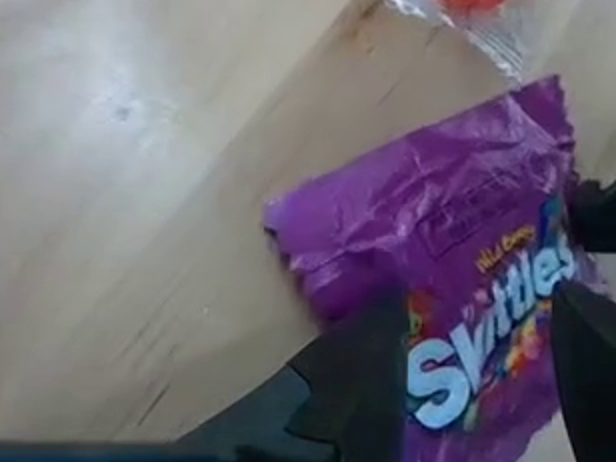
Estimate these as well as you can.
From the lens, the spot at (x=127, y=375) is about 8.4 cm away.
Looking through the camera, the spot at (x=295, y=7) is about 9.4 cm away.
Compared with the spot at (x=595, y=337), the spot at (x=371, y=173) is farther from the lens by 2.2 cm.
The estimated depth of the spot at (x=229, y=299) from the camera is 8.8 cm.
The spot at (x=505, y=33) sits 11.8 cm from the camera.
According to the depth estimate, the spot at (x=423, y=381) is 10.9 cm from the camera.
